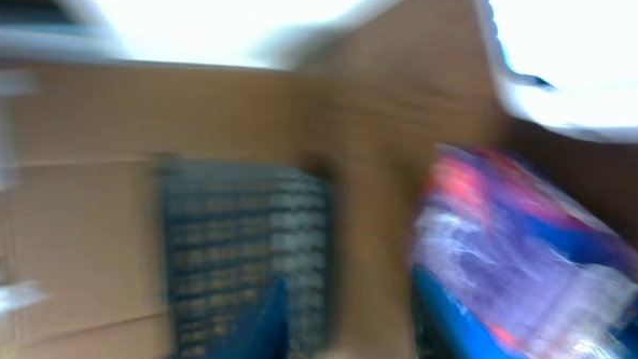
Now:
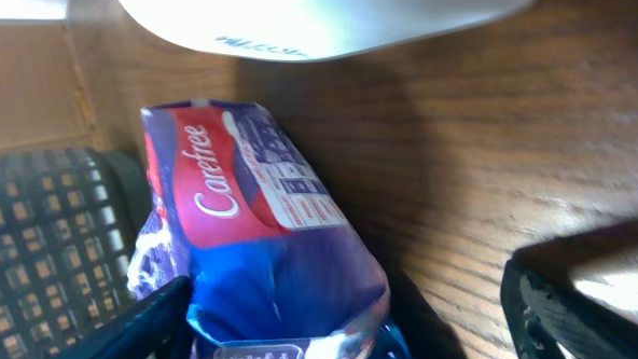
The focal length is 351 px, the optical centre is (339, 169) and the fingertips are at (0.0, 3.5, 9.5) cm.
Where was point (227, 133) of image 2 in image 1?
[526, 172]
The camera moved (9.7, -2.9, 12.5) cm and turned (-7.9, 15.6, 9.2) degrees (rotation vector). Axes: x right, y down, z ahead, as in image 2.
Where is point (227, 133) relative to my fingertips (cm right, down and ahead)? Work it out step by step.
Same point in image 1: (526, 172)
Lens distortion: small
Corrected for the turn = (526, 172) rotated by (7.9, -15.6, -9.2) degrees = (413, 105)
Disparity in x = 413 - 227 = 186 px
Pixels from centre = 413 - 339 = 74 px
Depth = (focal length * move right - pixels from centre * move ahead) / disparity = (351 * 9.7 - 74 * 12.5) / 186 = (3404.7 - 925) / 186 = 2479.7 / 186 = 13.3 cm
Right of the camera = (x - centre x) * depth / focal length = (227 - 339) * 13.3 / 351 = -4.2 cm
Down from the camera = (y - centre y) * depth / focal length = (133 - 169) * 13.3 / 351 = -1.4 cm
From the fingertips = (right, down, depth) - fingertips = (-4.2, -1.4, 13.3) - (0.0, 3.5, 9.5) = (-4.2, -4.9, 3.8) cm
Between the fingers? no
